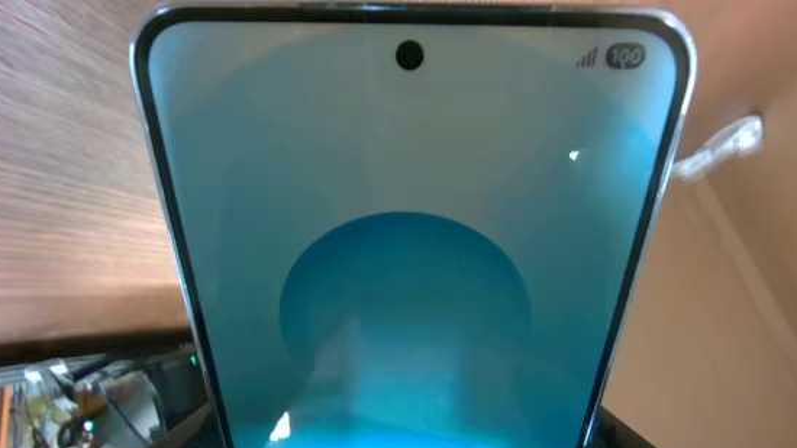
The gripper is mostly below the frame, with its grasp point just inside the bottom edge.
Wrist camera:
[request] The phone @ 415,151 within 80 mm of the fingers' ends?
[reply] Yes
